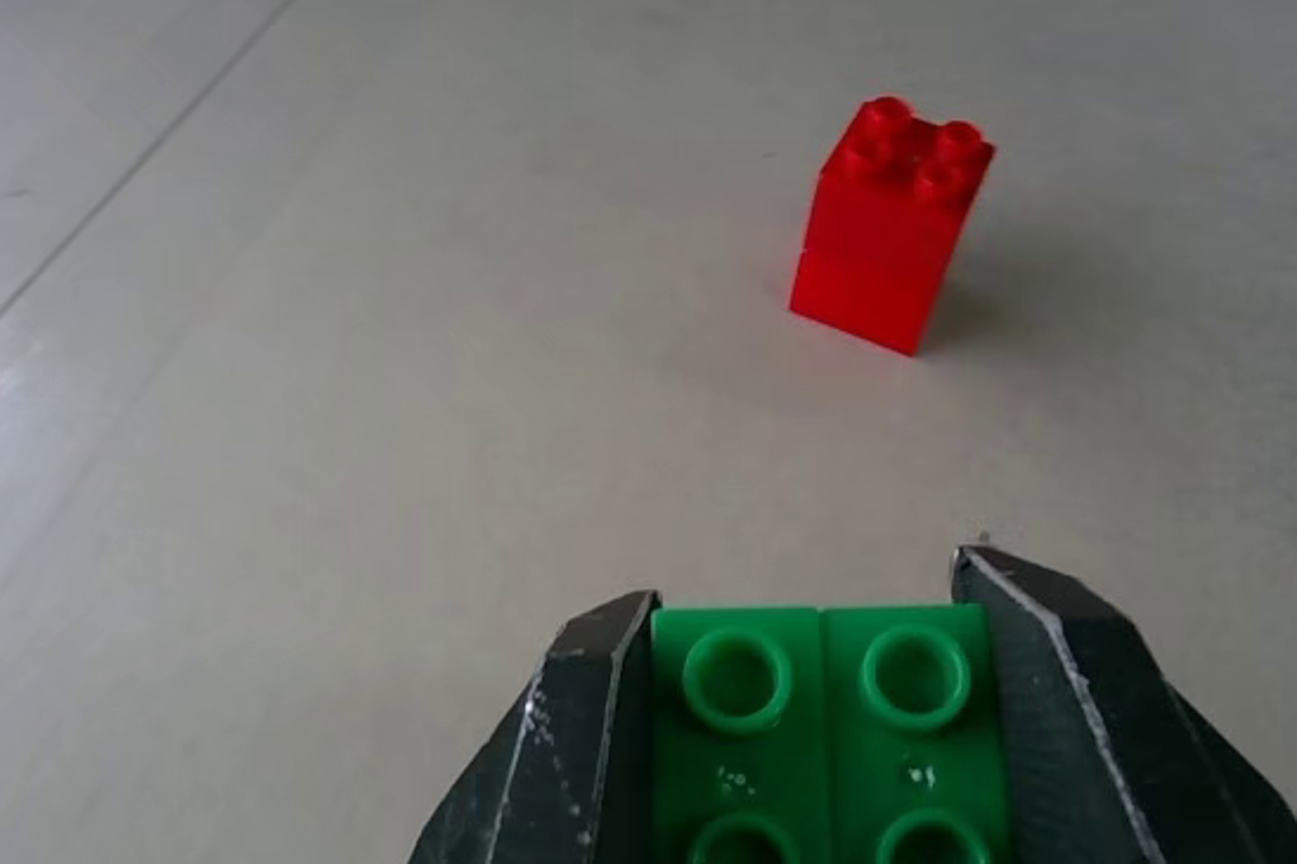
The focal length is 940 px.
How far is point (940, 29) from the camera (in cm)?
27.8
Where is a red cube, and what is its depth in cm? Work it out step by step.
Location: (891, 233)
Edges: (842, 330), (922, 122)
Apparent size = √((922 - 842)² + (330 - 122)²) = 223 px
Real size ≈ 4.6 cm
Distance = focal length × real size / apparent size = 940 × 4.6 / 223 = 19.4 cm
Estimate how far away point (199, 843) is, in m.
0.146
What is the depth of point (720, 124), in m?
0.248
